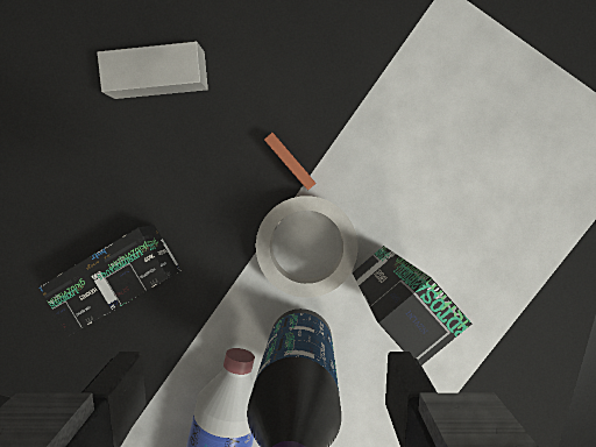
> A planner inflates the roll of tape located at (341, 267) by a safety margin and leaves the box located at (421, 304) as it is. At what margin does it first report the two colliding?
6 millimeters
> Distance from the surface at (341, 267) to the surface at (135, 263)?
209 millimeters
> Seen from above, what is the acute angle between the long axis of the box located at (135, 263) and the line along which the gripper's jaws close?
30 degrees
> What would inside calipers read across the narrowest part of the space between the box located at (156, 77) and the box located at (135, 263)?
140 millimeters
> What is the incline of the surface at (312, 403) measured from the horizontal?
62 degrees
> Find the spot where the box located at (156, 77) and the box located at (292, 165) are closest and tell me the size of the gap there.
85 millimeters
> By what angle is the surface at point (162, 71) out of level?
0 degrees
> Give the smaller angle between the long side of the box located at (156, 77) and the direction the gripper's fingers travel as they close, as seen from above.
5 degrees
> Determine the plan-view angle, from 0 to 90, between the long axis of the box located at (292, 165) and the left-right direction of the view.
49 degrees
